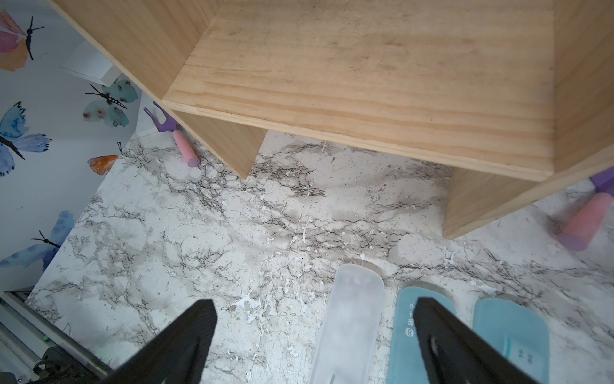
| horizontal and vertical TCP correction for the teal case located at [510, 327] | right: 26 centimetres / down: 18 centimetres |
